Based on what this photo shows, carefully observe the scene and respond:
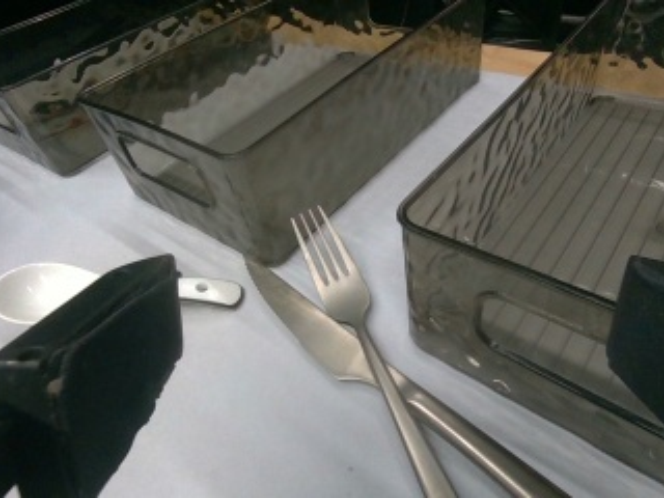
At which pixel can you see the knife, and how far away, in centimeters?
(324, 333), 21.6 centimeters

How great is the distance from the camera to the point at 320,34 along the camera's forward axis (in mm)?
420

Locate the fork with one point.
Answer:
[349,312]

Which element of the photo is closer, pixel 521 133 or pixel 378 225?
pixel 521 133

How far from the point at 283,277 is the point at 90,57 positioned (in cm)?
24.1

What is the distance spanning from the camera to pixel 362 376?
0.195 meters

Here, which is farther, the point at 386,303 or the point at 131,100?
the point at 131,100

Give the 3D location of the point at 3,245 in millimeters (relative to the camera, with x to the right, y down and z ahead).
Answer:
(-225, -2, 314)

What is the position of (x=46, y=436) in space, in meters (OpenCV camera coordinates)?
(-0.036, 0.024, 0.058)

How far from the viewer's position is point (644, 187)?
25.1cm

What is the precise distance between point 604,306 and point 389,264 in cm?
13.4

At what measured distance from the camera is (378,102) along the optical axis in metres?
0.272

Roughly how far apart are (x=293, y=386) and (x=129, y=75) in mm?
235

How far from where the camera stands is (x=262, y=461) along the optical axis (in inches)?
7.13

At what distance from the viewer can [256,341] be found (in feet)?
0.733

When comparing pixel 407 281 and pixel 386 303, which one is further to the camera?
pixel 386 303

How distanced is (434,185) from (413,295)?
4.3 cm

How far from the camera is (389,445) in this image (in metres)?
0.177

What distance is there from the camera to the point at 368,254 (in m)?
0.253
